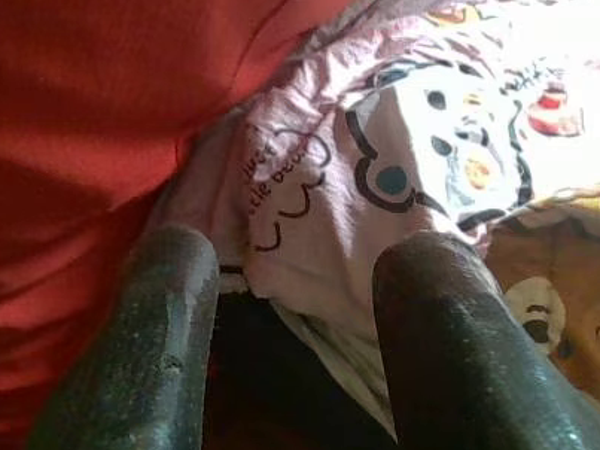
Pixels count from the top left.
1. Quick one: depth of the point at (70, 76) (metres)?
The depth of the point at (70, 76) is 0.297m.
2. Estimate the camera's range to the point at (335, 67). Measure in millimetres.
The distance from the camera to the point at (335, 67) is 619mm.
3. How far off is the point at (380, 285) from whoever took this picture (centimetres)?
The camera sees the point at (380, 285) at a depth of 10.4cm.
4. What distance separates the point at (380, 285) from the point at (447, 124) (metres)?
The point at (380, 285) and the point at (447, 124) are 0.461m apart.
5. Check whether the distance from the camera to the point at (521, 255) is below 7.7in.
No.
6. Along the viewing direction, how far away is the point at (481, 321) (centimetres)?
The depth of the point at (481, 321) is 7.4cm.
